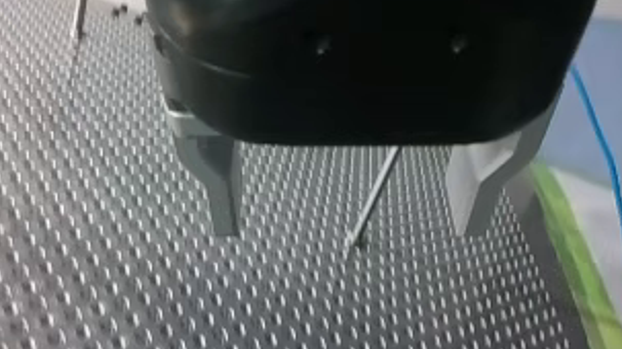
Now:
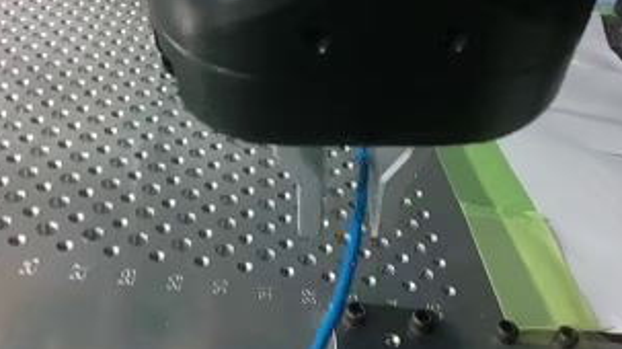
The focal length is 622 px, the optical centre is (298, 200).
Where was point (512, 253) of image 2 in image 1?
out of view
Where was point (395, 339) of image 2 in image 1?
out of view
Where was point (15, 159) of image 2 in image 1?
out of view
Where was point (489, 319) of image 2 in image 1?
out of view
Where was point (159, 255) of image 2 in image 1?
out of view
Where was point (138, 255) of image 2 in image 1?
out of view
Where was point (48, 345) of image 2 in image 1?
out of view
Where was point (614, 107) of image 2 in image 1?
out of view
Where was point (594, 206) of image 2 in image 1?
out of view
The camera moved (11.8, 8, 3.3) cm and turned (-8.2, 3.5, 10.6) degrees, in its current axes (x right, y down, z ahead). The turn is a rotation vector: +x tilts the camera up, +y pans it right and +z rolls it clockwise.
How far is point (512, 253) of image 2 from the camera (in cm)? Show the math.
Match in image 1: out of view, so can't triangulate
Depth ≈ 33.7 cm
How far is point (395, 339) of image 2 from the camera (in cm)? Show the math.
Match in image 1: out of view, so can't triangulate
Depth ≈ 26.4 cm
